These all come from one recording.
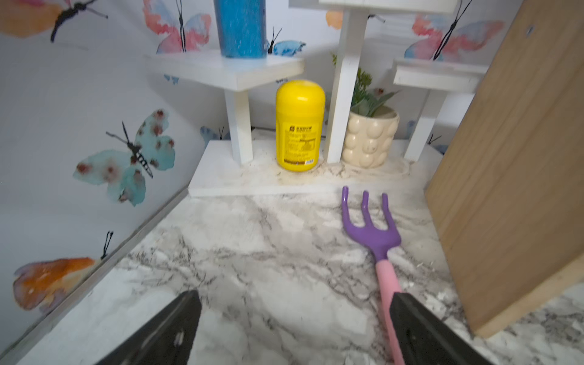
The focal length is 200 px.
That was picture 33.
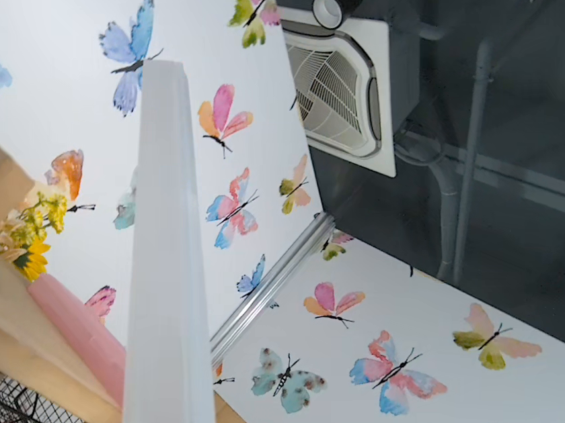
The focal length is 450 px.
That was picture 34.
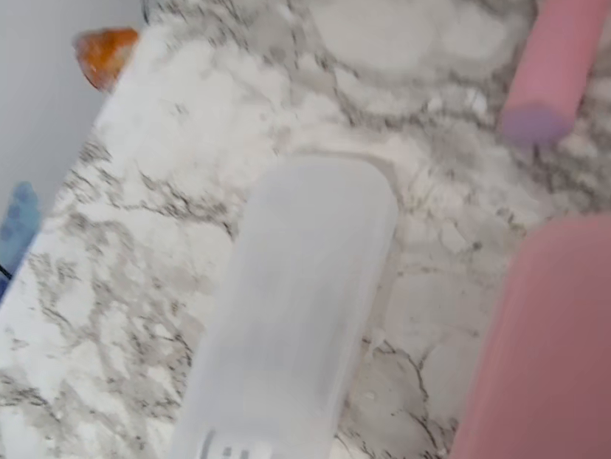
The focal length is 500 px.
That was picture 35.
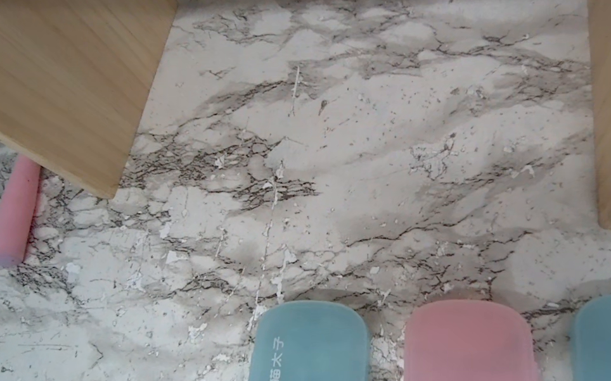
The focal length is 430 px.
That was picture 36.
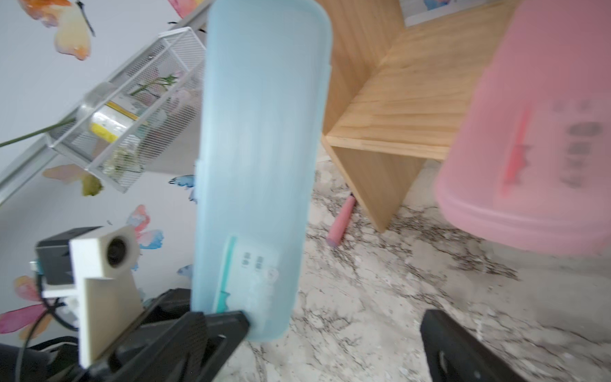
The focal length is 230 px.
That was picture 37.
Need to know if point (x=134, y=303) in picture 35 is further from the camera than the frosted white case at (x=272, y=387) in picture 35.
yes
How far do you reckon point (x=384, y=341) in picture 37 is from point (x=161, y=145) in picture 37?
The segment joining point (x=384, y=341) in picture 37 and point (x=161, y=145) in picture 37 has a length of 0.450m.
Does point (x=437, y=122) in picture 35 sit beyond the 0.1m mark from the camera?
yes
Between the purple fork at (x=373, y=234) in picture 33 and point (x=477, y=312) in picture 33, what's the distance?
The real-world distance between the purple fork at (x=373, y=234) in picture 33 and point (x=477, y=312) in picture 33 is approximately 0.111m.
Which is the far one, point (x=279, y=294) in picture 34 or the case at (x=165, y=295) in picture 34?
Of the pair point (x=279, y=294) in picture 34 and the case at (x=165, y=295) in picture 34, the one farther out is point (x=279, y=294) in picture 34.
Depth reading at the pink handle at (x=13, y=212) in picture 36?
The pink handle at (x=13, y=212) in picture 36 is at a depth of 0.383m.
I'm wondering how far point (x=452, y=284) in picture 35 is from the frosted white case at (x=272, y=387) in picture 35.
Measured point to point, the frosted white case at (x=272, y=387) in picture 35 and point (x=452, y=284) in picture 35 are 0.091m apart.
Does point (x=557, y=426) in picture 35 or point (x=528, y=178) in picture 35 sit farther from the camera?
Of the pair point (x=557, y=426) in picture 35 and point (x=528, y=178) in picture 35, the one farther out is point (x=528, y=178) in picture 35.
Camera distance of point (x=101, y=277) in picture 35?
The distance between the lens and point (x=101, y=277) in picture 35 is 0.312m.
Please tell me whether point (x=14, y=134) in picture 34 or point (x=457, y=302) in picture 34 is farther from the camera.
Comparing point (x=457, y=302) in picture 34 and point (x=14, y=134) in picture 34, the more distant object is point (x=457, y=302) in picture 34.
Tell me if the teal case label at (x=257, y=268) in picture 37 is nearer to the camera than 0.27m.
yes
